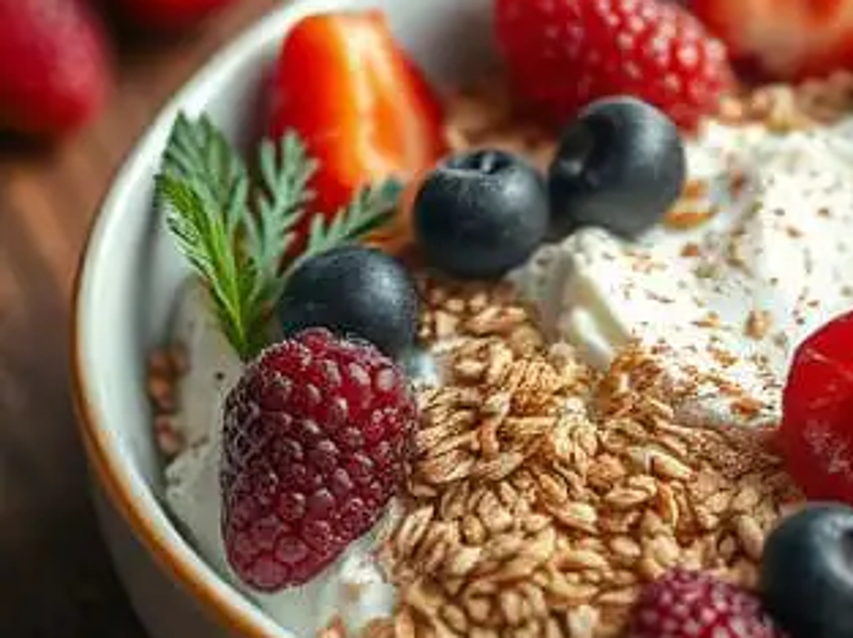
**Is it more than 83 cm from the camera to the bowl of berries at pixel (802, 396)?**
No.

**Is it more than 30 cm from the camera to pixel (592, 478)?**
Yes.

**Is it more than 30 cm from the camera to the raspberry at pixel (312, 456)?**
Yes.

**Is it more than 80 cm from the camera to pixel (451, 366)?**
No.

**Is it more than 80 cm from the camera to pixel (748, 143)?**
No.

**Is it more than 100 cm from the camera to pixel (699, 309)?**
No.

